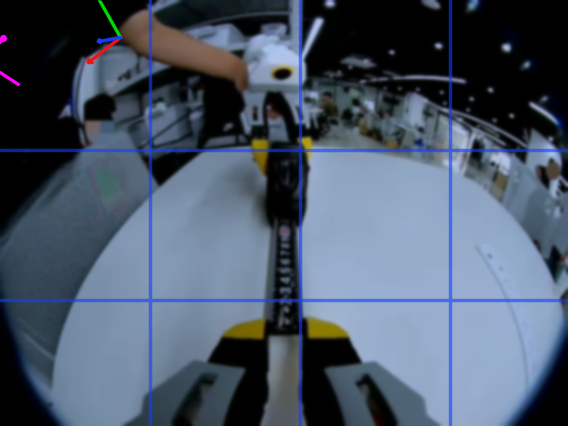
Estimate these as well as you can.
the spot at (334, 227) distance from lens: 22 cm
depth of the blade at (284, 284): 14 cm
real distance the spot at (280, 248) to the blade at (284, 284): 4 cm
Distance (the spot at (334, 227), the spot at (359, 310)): 11 cm
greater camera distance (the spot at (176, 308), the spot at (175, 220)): the spot at (175, 220)
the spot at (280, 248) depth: 17 cm
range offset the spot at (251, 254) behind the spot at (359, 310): 5 cm
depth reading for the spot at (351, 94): 442 cm
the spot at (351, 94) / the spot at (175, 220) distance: 617 cm
